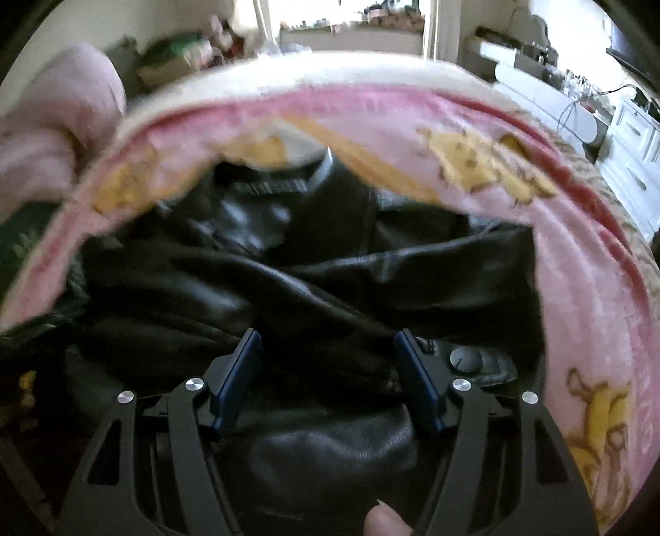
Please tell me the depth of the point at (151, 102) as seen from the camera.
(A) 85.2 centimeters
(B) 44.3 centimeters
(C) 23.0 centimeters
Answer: A
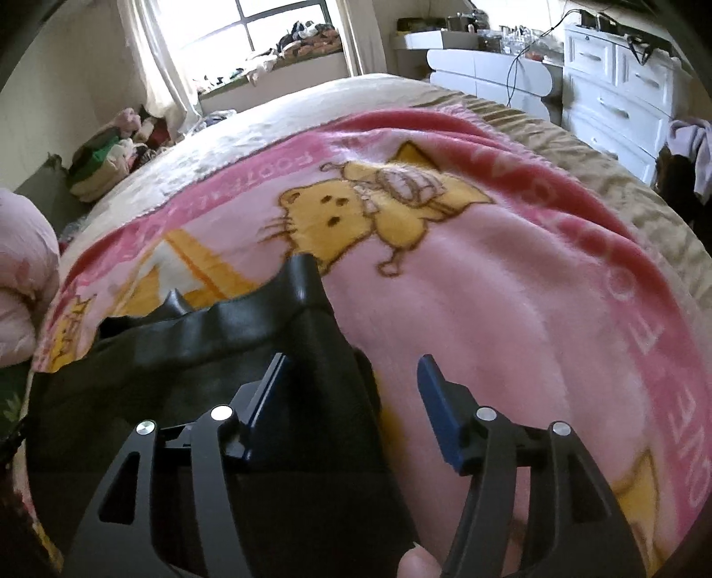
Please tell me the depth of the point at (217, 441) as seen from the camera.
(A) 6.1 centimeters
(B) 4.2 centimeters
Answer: A
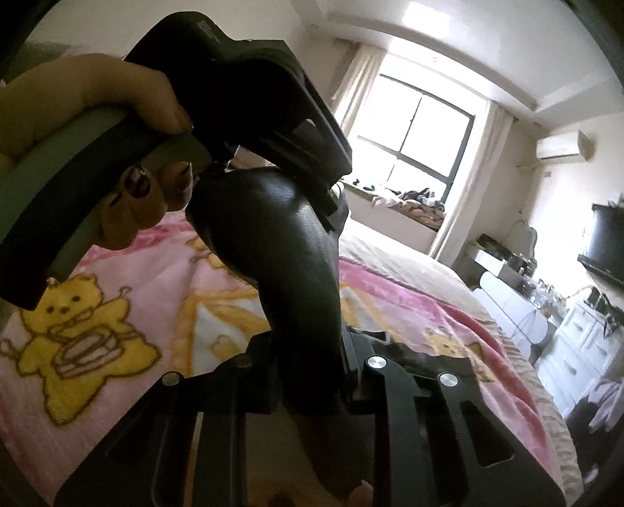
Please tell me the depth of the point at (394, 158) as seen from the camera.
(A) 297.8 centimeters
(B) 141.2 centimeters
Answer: A
